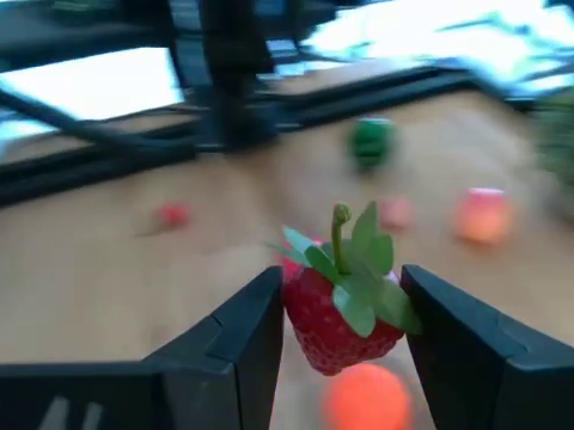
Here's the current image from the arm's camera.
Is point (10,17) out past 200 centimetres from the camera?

Nope.

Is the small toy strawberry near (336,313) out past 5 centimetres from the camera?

Yep.

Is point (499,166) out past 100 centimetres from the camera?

Nope.

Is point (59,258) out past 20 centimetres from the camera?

Yep.

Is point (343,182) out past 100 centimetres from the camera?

Nope.

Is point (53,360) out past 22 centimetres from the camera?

Yep.

